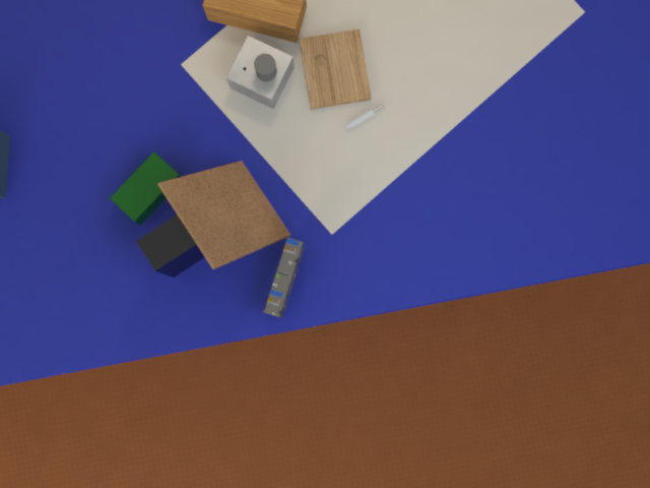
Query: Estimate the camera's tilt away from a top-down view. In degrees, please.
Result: 6°.
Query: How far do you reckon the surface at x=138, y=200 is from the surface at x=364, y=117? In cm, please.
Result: 31.1 centimeters.
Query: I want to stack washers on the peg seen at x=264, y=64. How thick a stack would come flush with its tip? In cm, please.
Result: 3.0 centimeters.
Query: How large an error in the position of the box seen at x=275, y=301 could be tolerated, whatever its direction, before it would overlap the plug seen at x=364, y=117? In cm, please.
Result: 16.6 centimeters.
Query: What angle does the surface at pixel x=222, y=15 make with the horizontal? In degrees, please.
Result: 89°.
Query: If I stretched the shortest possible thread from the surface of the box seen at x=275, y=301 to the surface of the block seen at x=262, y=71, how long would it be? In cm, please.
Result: 18.0 centimeters.
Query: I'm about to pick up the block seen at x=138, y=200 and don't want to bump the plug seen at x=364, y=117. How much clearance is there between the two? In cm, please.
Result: 22.4 centimeters.
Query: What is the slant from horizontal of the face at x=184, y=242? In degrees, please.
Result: 0°.
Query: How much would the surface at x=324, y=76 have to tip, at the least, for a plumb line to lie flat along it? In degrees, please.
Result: 90°.
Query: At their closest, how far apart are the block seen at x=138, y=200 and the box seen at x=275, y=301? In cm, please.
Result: 16.3 centimeters.
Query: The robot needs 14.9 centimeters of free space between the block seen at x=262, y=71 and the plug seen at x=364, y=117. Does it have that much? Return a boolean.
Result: False
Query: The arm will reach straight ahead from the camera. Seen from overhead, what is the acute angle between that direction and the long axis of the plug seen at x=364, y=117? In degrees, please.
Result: 59°.
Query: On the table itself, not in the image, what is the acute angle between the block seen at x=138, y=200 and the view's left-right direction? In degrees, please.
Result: 48°.
